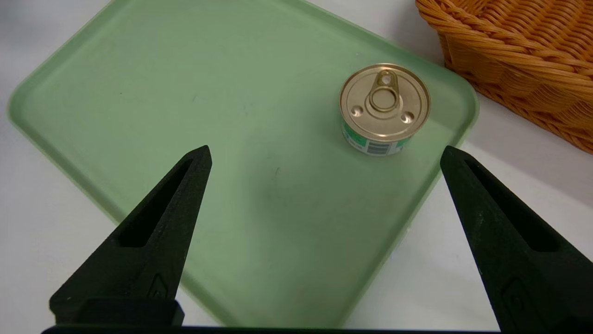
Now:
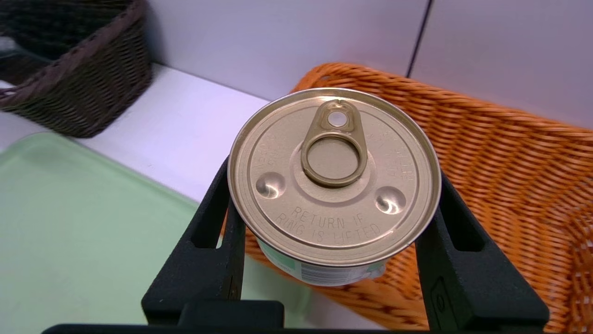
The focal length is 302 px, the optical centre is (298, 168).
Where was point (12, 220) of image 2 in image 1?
[170, 32]
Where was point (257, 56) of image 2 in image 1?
out of view
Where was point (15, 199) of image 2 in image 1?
[168, 14]
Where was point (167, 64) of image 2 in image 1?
out of view
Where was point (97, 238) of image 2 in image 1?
[250, 54]
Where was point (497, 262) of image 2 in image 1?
on the gripper
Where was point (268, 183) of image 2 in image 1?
moved
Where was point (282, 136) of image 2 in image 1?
moved
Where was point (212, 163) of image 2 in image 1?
out of view
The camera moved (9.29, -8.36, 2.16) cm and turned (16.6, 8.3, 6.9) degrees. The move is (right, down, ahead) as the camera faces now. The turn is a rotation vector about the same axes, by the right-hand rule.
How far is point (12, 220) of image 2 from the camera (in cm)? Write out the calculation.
Same point in image 1: (170, 32)
Lens distortion: small
Without the rotation = (170, 32) rotated by (-16.6, -8.3, -6.9) degrees = (117, 140)
Shift in x = 117 - 12 = 105 px
Pixels from centre = 117 - 298 = -181 px
Depth = (focal length × move right - pixels from centre × move ahead) / shift = (302 × 9.29 - (-181) × 2.16) / 105 = (2805.58 - (-390.96)) / 105 = 3196.54 / 105 = 30.4 cm
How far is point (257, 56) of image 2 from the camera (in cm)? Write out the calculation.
Same point in image 1: out of view, so can't triangulate
Depth by eye ≈ 34.4 cm
